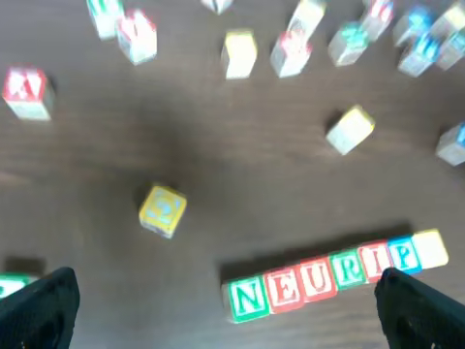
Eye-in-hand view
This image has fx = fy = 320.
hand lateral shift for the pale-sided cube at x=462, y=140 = right 266 mm
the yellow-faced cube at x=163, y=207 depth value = 256 mm
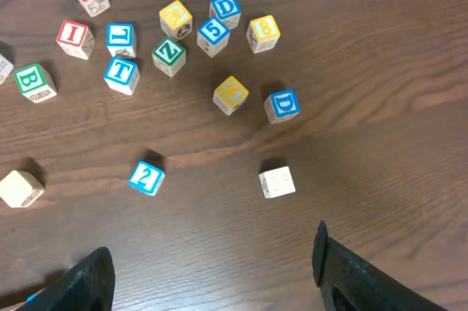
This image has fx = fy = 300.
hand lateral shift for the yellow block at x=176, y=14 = left 41 mm
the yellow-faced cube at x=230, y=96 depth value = 346 mm
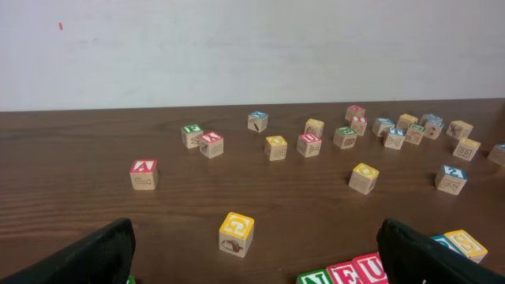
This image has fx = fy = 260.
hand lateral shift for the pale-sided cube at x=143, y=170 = left 147 mm
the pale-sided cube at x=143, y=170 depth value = 339 mm
